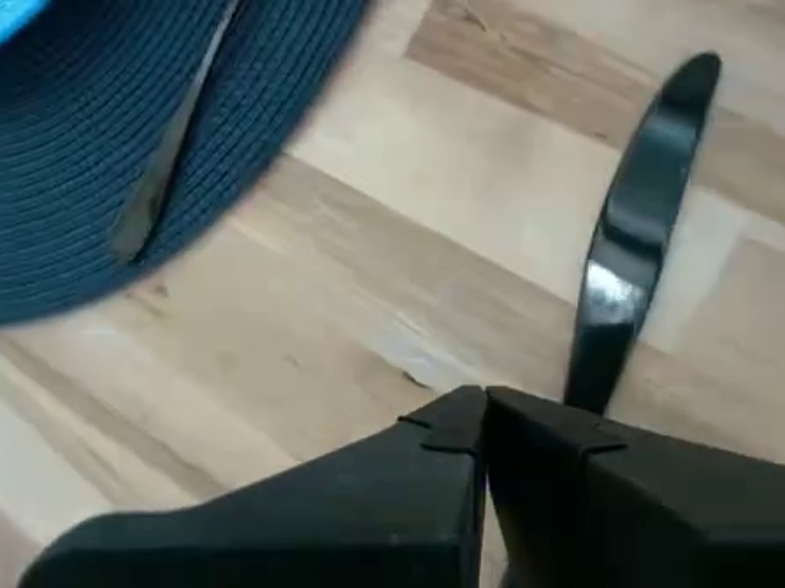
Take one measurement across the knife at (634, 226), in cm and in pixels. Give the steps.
True size ≈ 2.2 cm
Opposite edges: (600, 216), (669, 237)
Size in the image = √((669 - 600)² + (237 - 216)²) = 72 px
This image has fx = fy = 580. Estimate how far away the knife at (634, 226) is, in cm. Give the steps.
Depth = focal length × true size / size in the image = 580 × 2.2 / 72 = 17.7 cm
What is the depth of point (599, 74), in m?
0.194
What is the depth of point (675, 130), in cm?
18.2
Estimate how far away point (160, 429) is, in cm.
22.6
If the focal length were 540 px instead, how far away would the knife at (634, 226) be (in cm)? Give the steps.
Depth = focal length × true size / size in the image = 540 × 2.2 / 72 = 16.5 cm
